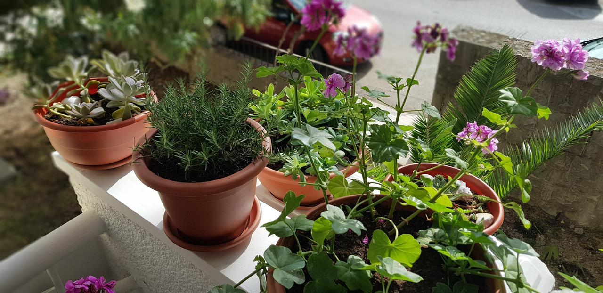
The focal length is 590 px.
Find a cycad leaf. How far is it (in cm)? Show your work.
Location: (469, 102)
Edge pixels: (415, 160), (514, 53)
Size in the image = √((514 - 415)² + (160 - 53)²) = 146 px
Physical size ≈ 34.3 cm
Depth = focal length × physical size / size in the image = 590 × 34.3 / 146 = 138.6 cm
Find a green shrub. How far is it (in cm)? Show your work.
Location: (202, 131)
Edge pixels: (150, 158), (251, 99)
Size in the image = √((251 - 150)² + (158 - 99)²) = 117 px
Physical size ≈ 21.8 cm
Depth = focal length × physical size / size in the image = 590 × 21.8 / 117 = 109.9 cm
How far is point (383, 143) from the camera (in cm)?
93.1
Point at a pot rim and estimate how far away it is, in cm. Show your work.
Location: (199, 185)
Edge pixels: (139, 178), (267, 164)
Size in the image = √((267 - 139)² + (178 - 164)²) = 129 px
Physical size ≈ 22.5 cm
Depth = focal length × physical size / size in the image = 590 × 22.5 / 129 = 102.9 cm
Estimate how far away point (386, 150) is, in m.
0.923
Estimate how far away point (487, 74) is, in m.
1.396
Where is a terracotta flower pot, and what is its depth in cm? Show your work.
Location: (206, 199)
Edge pixels: (141, 181), (253, 200)
Size in the image = √((253 - 141)² + (200 - 181)²) = 114 px
Physical size ≈ 20.9 cm
Depth = focal length × physical size / size in the image = 590 × 20.9 / 114 = 108.2 cm
